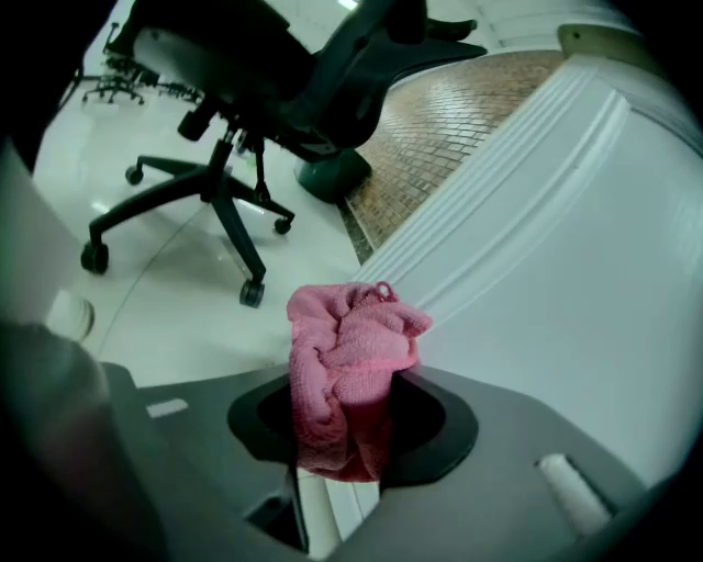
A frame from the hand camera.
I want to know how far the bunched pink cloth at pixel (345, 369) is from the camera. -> 7.3 cm
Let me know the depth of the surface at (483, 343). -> 7.8 cm
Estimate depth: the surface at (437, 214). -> 12.7 cm
